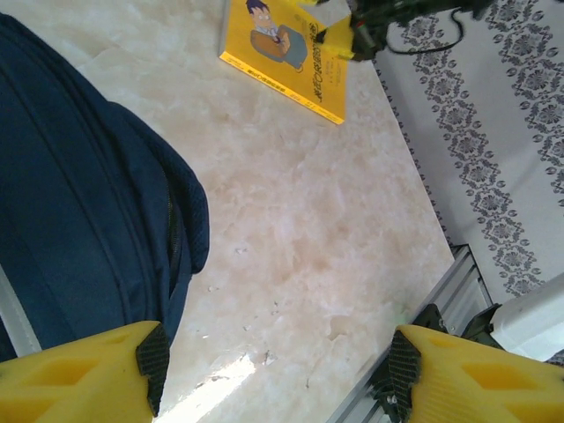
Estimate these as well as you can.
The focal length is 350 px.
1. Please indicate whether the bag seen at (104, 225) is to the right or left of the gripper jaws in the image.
left
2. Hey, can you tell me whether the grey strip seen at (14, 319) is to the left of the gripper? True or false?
true
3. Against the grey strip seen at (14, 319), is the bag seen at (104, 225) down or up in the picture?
up
